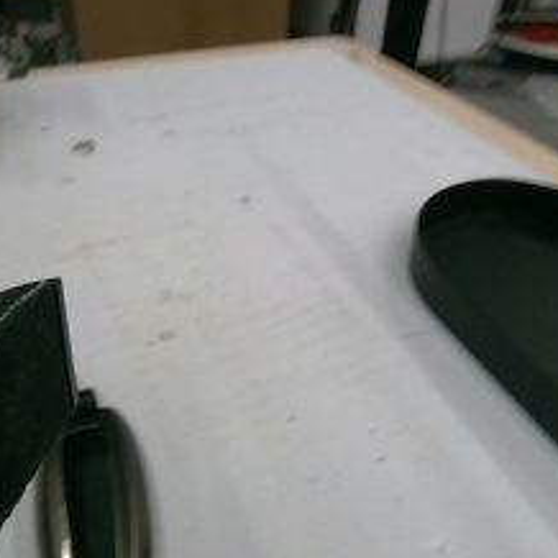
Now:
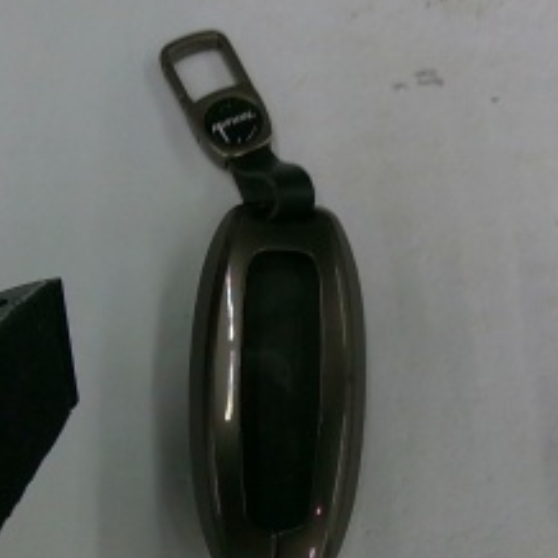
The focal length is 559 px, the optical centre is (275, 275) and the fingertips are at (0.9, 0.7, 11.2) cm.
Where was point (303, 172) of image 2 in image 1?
[90, 388]
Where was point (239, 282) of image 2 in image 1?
[60, 456]
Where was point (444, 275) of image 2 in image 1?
[194, 427]
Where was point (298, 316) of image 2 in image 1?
[101, 475]
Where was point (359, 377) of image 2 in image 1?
[148, 489]
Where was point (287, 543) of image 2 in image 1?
out of view
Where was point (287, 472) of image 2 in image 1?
[102, 549]
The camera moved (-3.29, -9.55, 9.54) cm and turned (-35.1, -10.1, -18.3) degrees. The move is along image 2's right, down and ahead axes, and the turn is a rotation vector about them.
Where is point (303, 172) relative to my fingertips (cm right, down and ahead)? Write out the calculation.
In image 1: (90, 388)
Lens distortion: small
With the camera's turn undone = (90, 388) rotated by (35.1, 10.1, 18.3) degrees = (214, -16)
Disparity in y = -16 - 172 = -188 px
Pixels from centre = -16 - 275 = -291 px
Depth = (focal length × move down - pixels from centre × move ahead) / disparity = (559 × (-9.55) - (-291) × 9.54) / (-188) = (-5338.45 - (-2776.14)) / (-188) = -2562.31 / (-188) = 13.6 cm
Right of the camera = (x - centre x) × depth / focal length = (303 - 275) × 13.6 / 559 = 0.7 cm
Down from the camera = (y - centre y) × depth / focal length = (172 - 275) × 13.6 / 559 = -2.5 cm
From the fingertips = (right, down, depth) - fingertips = (0.7, -2.5, 13.6) - (0.9, 0.7, 11.2) = (-0.2, -3.2, 2.4) cm
If I closed now, would that point be between the fingertips? no
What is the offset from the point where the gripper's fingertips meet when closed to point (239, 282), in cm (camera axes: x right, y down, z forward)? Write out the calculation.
In image 1: (60, 456)
Lens distortion: small
With the camera's turn undone = (60, 456) rotated by (35.1, 10.1, 18.3) degrees = (175, 46)
Disparity in y = 46 - 282 = -236 px
Pixels from centre = 46 - 275 = -229 px
Depth = (focal length × move down - pixels from centre × move ahead) / disparity = (559 × (-9.55) - (-229) × 9.54) / (-236) = (-5338.45 - (-2184.66)) / (-236) = -3153.79 / (-236) = 13.4 cm
Right of the camera = (x - centre x) × depth / focal length = (239 - 275) × 13.4 / 559 = -0.9 cm
Down from the camera = (y - centre y) × depth / focal length = (282 - 275) × 13.4 / 559 = 0.2 cm
From the fingertips = (right, down, depth) - fingertips = (-0.9, 0.2, 13.4) - (0.9, 0.7, 11.2) = (-1.8, -0.5, 2.2) cm
If I closed now, would that point be between the fingertips? no
